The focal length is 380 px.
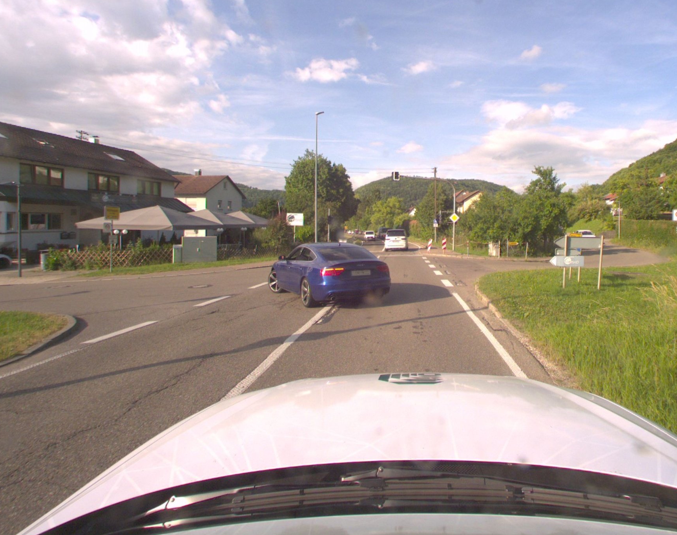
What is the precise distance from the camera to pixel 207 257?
80.9ft

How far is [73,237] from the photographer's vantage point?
33.5 metres

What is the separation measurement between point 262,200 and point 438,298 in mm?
45236

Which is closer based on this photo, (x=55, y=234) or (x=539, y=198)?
(x=539, y=198)

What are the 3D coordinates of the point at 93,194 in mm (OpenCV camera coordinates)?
(-18284, -5724, 32553)

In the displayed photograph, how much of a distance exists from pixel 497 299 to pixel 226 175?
51935 mm

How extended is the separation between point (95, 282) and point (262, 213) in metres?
31.7

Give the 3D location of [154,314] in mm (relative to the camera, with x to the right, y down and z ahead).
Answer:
(-3803, 943, 9166)

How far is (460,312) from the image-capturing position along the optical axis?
283 inches

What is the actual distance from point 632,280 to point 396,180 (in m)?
19.6

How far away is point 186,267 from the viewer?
21.6 m

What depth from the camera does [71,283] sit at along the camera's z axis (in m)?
18.7

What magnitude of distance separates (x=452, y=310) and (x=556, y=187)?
2333 cm

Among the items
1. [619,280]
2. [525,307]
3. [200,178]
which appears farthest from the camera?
[200,178]

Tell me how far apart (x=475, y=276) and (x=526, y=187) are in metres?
16.5

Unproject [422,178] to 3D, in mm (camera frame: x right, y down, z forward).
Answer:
(6877, -7033, 29214)

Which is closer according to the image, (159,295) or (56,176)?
(159,295)

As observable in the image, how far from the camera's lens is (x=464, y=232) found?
4002 cm

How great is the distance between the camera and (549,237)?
3160 centimetres

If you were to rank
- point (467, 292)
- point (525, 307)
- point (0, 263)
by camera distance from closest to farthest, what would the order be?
point (525, 307) → point (467, 292) → point (0, 263)

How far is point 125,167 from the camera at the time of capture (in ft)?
126

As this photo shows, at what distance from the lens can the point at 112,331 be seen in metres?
7.55

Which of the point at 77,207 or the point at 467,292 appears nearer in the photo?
the point at 467,292
